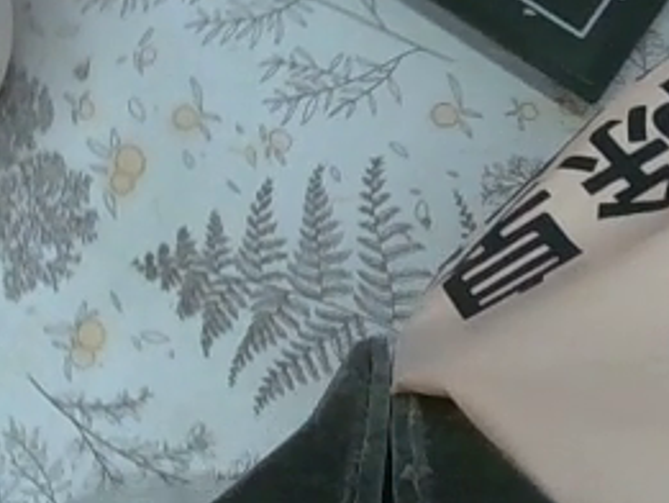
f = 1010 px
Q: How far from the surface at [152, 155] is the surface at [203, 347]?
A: From the surface at [203, 347] to the surface at [152, 155] it is 0.068 m.
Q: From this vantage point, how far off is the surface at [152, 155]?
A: As far as I can tell, the surface at [152, 155] is 0.347 m from the camera.
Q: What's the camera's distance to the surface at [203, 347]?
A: Looking through the camera, the surface at [203, 347] is about 0.338 m away.
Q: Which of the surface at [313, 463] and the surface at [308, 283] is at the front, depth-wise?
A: Of the surface at [313, 463] and the surface at [308, 283], the shallower in depth is the surface at [313, 463].
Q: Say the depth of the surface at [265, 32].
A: The surface at [265, 32] sits 0.346 m from the camera.
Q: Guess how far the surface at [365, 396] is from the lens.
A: The estimated depth of the surface at [365, 396] from the camera is 0.118 m.
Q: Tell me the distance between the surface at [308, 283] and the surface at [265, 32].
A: Straight-line distance, the surface at [308, 283] to the surface at [265, 32]: 0.088 m.
